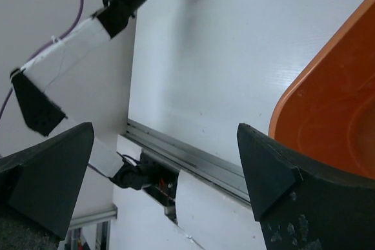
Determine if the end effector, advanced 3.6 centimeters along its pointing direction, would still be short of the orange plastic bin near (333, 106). Yes.
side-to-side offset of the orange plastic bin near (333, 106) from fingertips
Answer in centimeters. Right by 18.3 centimeters.
